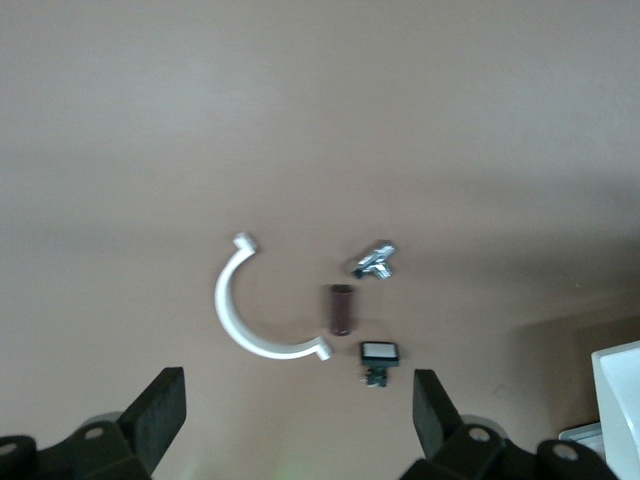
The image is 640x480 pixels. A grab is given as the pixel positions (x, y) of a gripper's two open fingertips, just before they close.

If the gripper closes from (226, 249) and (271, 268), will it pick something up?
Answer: No

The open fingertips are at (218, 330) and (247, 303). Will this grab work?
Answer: Yes

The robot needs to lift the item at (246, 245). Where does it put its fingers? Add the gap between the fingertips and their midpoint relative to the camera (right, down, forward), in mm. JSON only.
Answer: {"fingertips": [[221, 334], [249, 306]], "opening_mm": 60, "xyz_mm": [-120, 104, 526]}

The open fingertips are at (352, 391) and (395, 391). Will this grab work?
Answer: No

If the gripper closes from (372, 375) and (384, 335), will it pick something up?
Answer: No

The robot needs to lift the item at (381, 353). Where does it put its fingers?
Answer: [[348, 348], [404, 363]]

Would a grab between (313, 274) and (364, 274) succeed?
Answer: No

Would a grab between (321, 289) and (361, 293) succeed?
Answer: Yes

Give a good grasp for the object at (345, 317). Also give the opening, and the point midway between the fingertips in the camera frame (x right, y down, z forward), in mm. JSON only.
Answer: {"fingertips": [[324, 307], [358, 308]], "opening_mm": 45, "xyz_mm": [24, 84, 512]}

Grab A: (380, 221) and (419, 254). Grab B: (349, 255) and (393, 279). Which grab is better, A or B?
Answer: B

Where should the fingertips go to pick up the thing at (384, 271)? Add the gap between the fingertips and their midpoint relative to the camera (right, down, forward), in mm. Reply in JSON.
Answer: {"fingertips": [[362, 247], [389, 281]], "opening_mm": 57, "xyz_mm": [67, 26, 494]}

